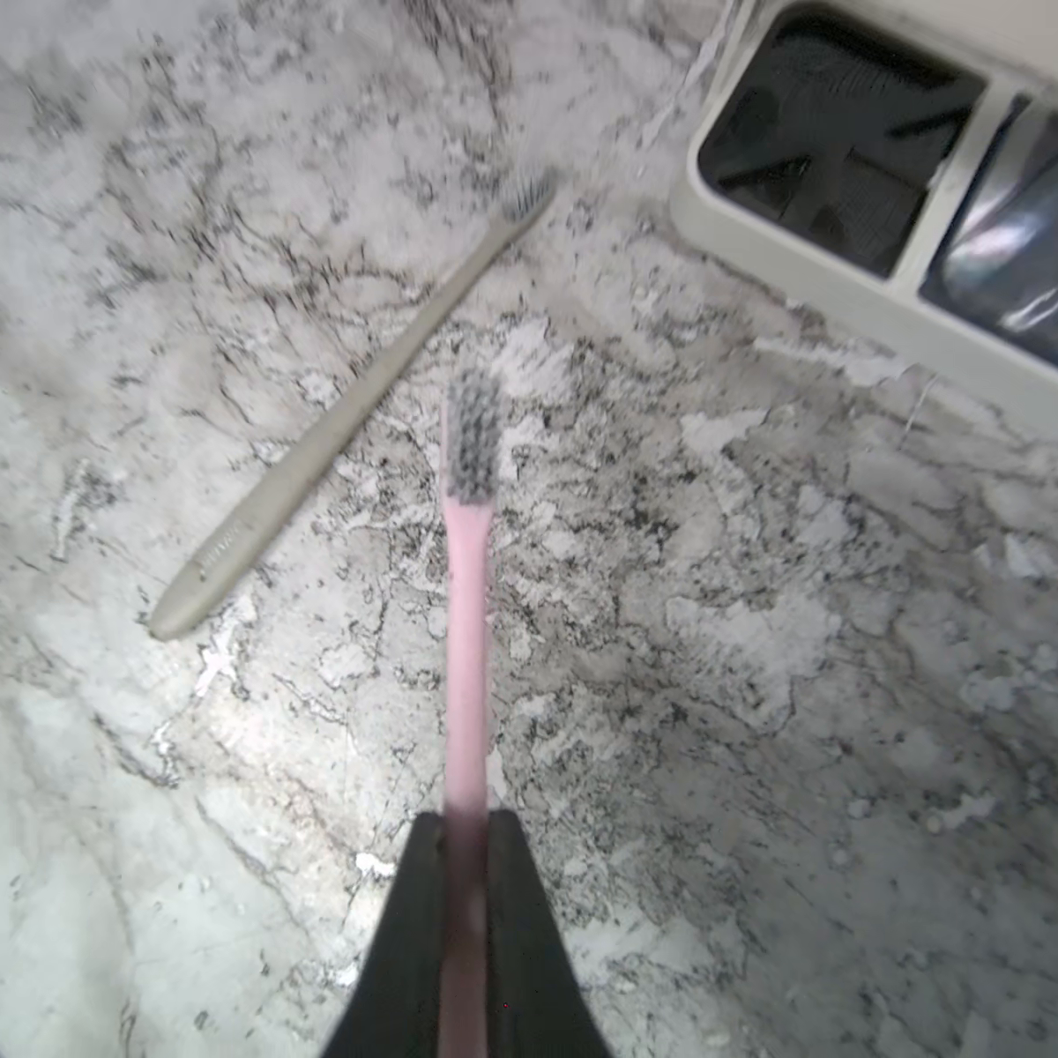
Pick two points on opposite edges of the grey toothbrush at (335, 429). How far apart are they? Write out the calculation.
Actual span ≈ 19.3 cm
Edge pixels: (154, 638), (556, 176)
Span in the image = √((556 - 154)² + (638 - 176)²) = 612 px
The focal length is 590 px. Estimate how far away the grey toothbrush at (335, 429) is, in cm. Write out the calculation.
Depth = focal length × actual span / span in the image = 590 × 19.3 / 612 = 18.6 cm
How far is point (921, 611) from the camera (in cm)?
17.0
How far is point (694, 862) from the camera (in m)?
0.162
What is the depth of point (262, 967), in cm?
16.4
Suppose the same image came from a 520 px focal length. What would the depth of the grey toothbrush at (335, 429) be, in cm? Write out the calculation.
Depth = focal length × actual span / span in the image = 520 × 19.3 / 612 = 16.4 cm
